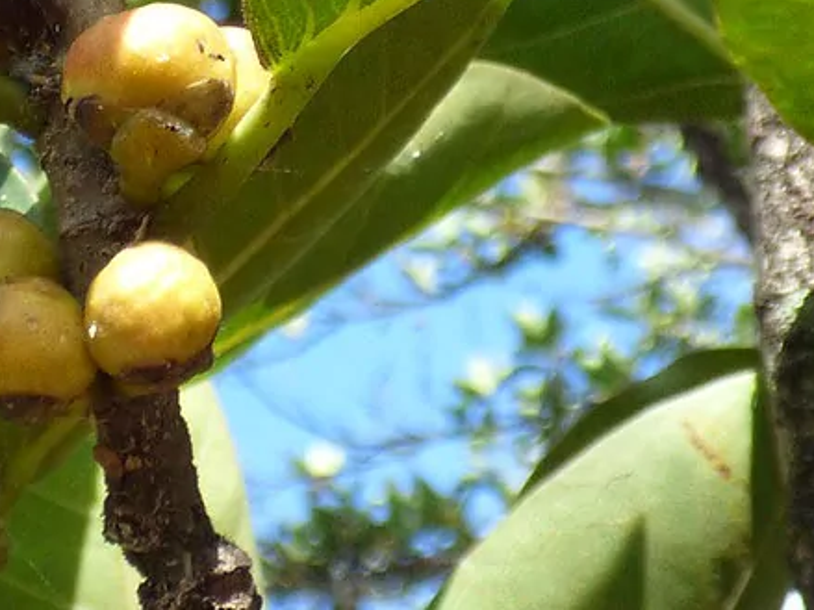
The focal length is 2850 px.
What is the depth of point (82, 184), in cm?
24.0
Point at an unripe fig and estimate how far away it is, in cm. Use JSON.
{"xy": [149, 71], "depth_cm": 23.0}
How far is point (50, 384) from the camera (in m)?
0.229
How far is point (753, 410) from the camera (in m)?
0.282
